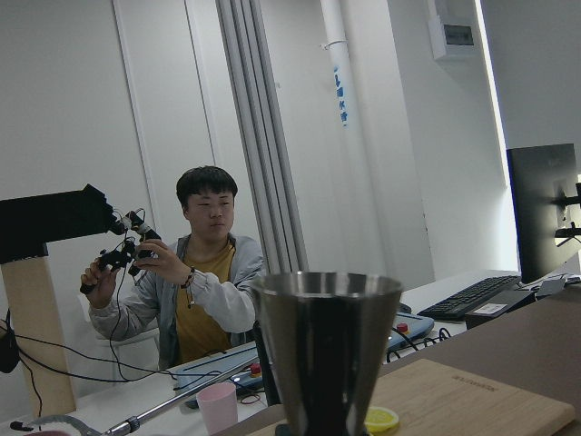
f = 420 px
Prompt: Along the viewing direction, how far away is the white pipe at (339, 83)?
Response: 2.64 m

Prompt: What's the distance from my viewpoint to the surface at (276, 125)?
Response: 0.65 m

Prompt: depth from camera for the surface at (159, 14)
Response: 2.52 m

